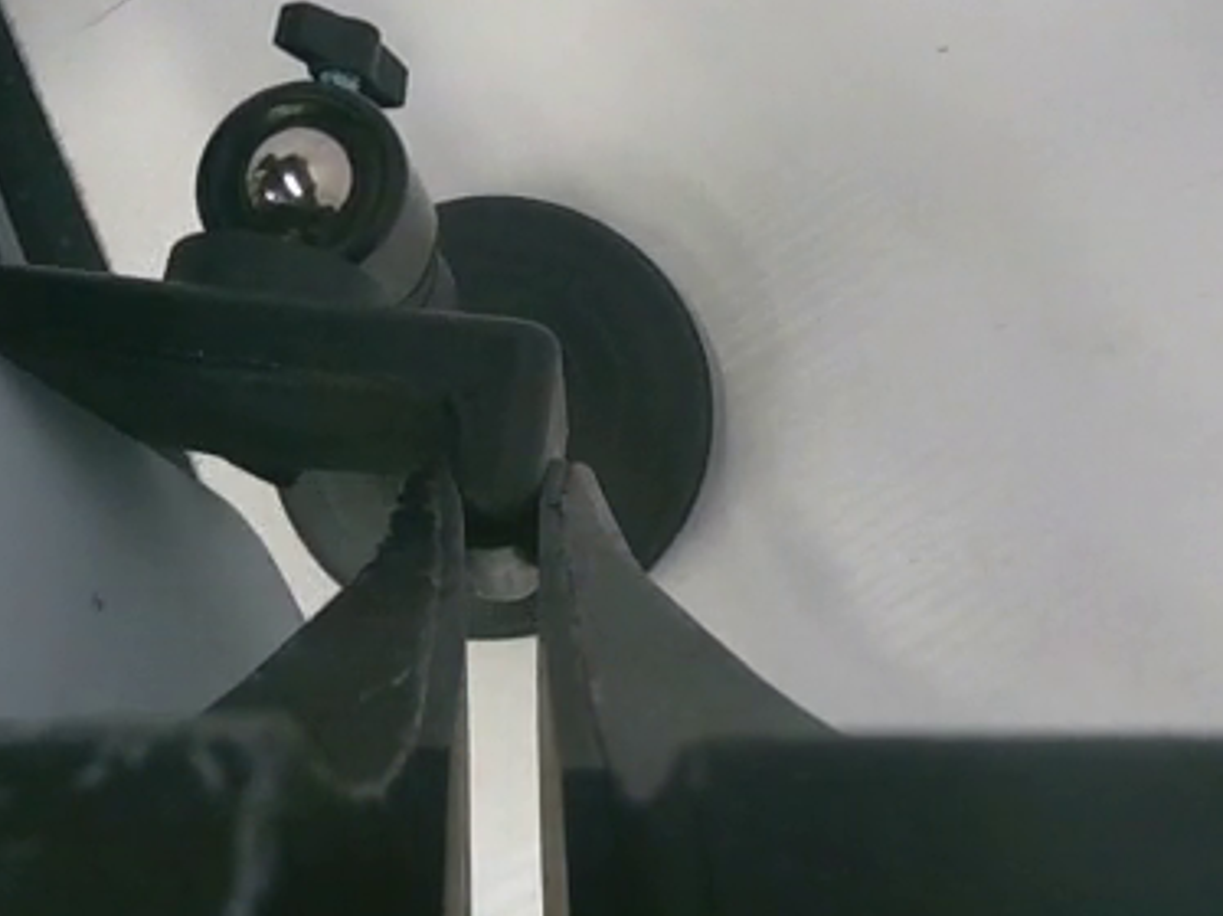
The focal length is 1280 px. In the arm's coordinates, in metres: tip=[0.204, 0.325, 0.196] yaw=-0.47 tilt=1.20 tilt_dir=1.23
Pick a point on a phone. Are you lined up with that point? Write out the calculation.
Phone: pixel (256, 345)
Where the gripper would land if lowered vertically: (509, 491)
Offset right in the picture ≈ -0.021 m
Offset up in the picture ≈ 0.013 m
Picture right, in the arm's axes = (cos(yaw), sin(yaw)) = (cos(-0.47), sin(-0.47)) = (0.892, -0.453)
Picture up, in the arm's axes = (-sin(yaw), cos(yaw)) = (0.453, 0.892)
Move = offset right × picture right + offset up × picture up = -0.021 × (0.892, -0.453) + 0.013 × (0.453, 0.892) = (-0.013, 0.021) m
Target = tip + move = (0.204, 0.325) + (-0.013, 0.021) = (0.191, 0.346) m
Distance to move = √((-0.013)² + 0.021²) = 0.025 m
Lined up (within 0.02 m)? 0.025 ≥ 0.02, so no
